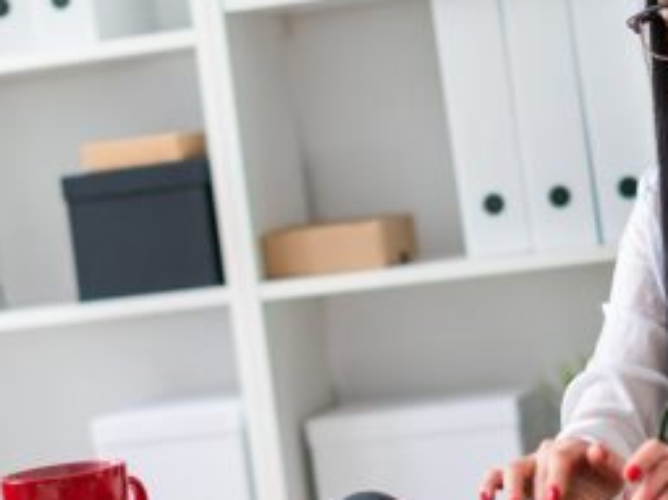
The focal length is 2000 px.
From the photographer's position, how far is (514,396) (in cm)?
289

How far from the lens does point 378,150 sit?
3.18 m

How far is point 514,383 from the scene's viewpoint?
3.14m

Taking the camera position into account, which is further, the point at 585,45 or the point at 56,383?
the point at 56,383

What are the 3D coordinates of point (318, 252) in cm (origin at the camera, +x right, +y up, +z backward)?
(-2, 0, -292)

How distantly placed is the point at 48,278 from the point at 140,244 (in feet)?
1.39

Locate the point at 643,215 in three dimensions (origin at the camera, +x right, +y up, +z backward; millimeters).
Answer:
(331, 37, -2124)

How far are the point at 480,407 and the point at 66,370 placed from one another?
81cm

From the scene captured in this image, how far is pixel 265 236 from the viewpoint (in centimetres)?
294

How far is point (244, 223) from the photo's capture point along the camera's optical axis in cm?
288

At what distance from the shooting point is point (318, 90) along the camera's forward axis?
3.20m

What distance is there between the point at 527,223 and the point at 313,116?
0.52 m

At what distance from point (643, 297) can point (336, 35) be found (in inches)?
47.5

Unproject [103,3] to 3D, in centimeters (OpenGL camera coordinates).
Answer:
(-34, 36, -300)

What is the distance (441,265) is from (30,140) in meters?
0.83

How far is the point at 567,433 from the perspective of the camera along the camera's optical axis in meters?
1.84

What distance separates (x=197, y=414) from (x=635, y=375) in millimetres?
1076

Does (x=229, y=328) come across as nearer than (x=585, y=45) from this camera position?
No

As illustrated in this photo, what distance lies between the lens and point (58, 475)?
1543 mm

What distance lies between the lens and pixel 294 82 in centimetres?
321
